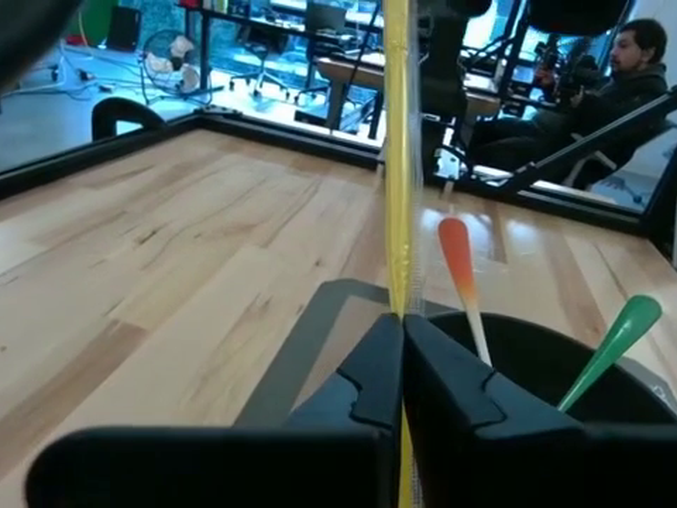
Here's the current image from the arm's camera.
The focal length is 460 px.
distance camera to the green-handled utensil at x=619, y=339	238 mm.
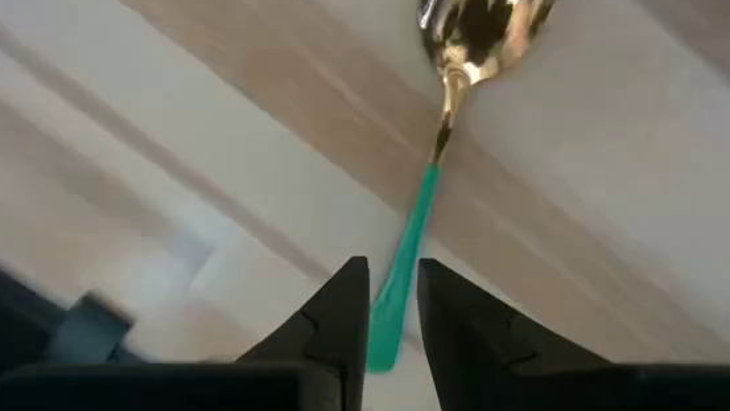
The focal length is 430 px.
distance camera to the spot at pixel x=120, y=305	190 mm.
